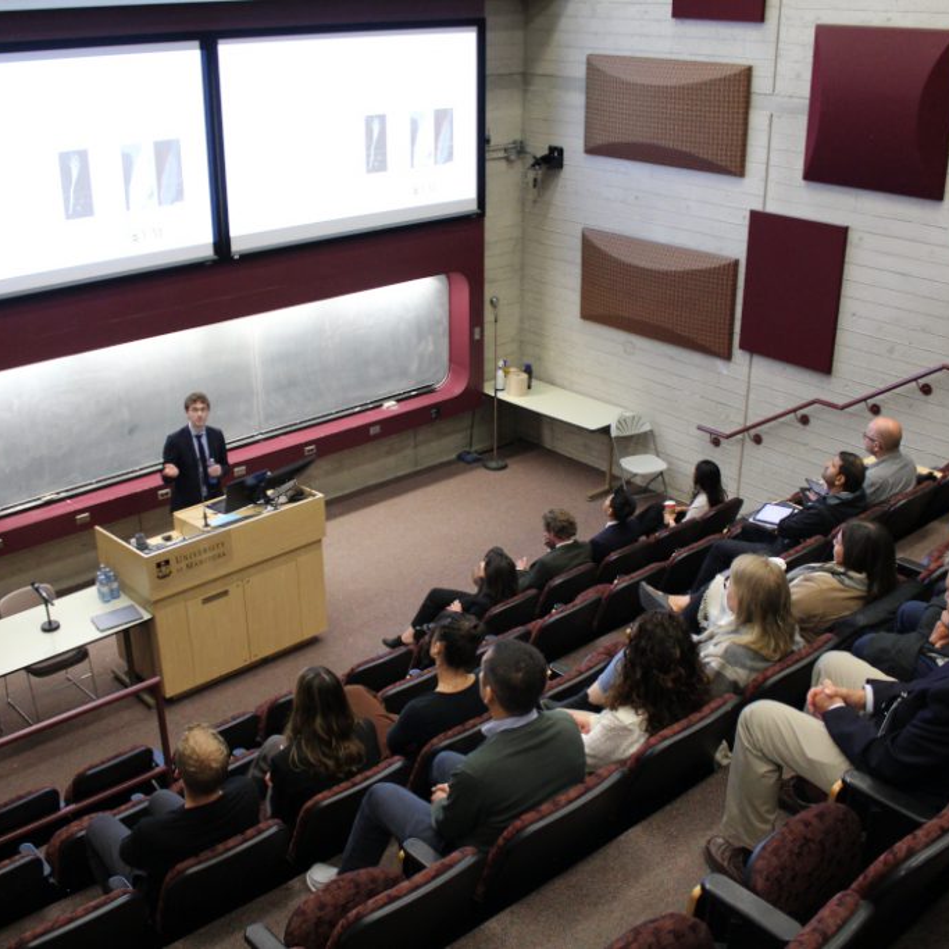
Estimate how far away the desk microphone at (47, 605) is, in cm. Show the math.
Opposite edges: (41, 583), (50, 633)
Physical span across the view ~ 30.0 cm
Span in the image = sqrt((50 - 41)**2 + (633 - 583)**2) = 51 px
Focal length ~ 1160 px
Distance from the camera = focal length * physical span / span in the image = 1160 * 30.0 / 51 = 682.4 cm
